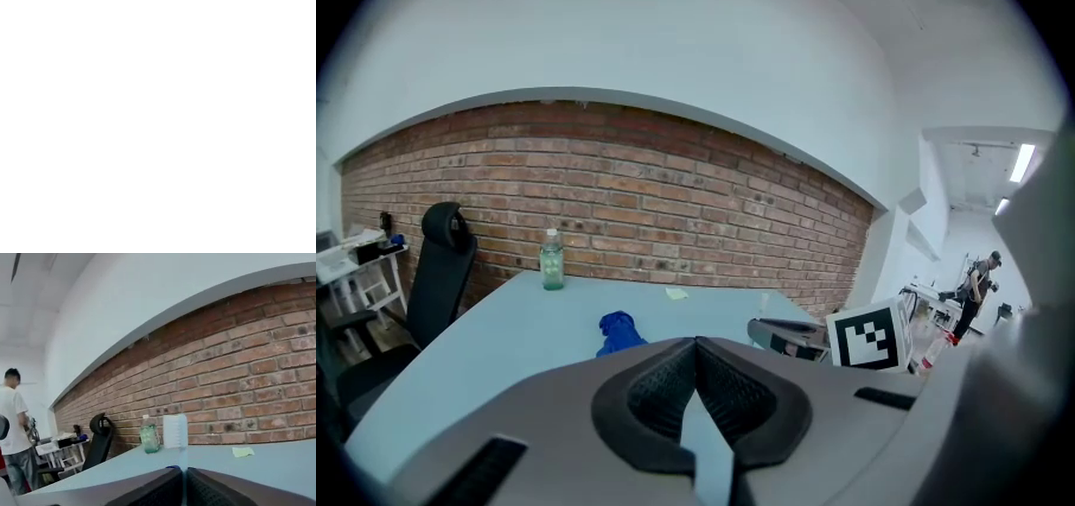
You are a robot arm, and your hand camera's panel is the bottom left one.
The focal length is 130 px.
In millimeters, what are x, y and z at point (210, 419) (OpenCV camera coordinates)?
(251, 193, 593)

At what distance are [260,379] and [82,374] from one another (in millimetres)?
1508

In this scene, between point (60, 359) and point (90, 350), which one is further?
point (60, 359)

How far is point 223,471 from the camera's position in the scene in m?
0.329

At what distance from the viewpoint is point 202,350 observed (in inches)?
25.27

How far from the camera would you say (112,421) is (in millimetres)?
1170

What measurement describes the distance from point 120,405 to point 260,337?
1029mm

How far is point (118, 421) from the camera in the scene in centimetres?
110.1

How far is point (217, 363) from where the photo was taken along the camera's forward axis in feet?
1.932

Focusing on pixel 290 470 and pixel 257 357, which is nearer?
pixel 290 470

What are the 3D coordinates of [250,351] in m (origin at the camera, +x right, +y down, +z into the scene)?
(0.390, -0.134, 0.492)

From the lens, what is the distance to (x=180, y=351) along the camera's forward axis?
723 mm

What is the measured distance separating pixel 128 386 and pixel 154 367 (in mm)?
286

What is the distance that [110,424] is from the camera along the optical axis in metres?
1.095

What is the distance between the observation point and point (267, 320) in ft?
1.465

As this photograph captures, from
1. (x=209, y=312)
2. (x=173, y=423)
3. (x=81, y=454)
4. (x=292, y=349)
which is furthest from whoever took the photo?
(x=81, y=454)

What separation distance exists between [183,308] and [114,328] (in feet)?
1.643

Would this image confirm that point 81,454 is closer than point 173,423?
No

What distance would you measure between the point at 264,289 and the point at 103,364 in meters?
1.310

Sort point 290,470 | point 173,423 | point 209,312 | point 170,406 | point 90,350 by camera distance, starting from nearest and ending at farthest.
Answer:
point 173,423 < point 290,470 < point 209,312 < point 170,406 < point 90,350

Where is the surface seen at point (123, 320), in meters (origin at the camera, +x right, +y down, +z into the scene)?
(-0.223, -0.373, 0.843)

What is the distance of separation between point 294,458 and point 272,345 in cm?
44.6

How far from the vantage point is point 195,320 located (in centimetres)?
67.2
